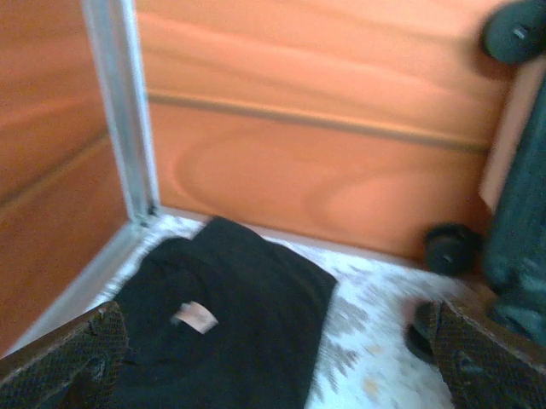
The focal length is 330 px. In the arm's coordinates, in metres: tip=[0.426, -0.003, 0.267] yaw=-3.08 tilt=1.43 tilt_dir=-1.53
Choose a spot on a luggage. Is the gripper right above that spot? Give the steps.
Luggage: at (520, 230)
Spot straight below the gripper: below the image
Gap right in the image ≈ 0.249 m
Gap up in the image ≈ 0.191 m
Image right, in the arm's axes = (cos(yaw), sin(yaw)) = (cos(-3.08), sin(-3.08)) = (-0.998, -0.062)
Image up, in the arm's axes = (-sin(yaw), cos(yaw)) = (0.062, -0.998)
Move = gap right × image right + gap up × image up = 0.249 × (-0.998, -0.062) + 0.191 × (0.062, -0.998) = (-0.237, -0.206) m
Goal = tip + move = (0.426, -0.003) + (-0.237, -0.206) = (0.189, -0.209) m
Distance to move = √((-0.237)² + (-0.206)²) = 0.314 m
Lined up (within 0.02 m)? 0.314 ≥ 0.02, so no
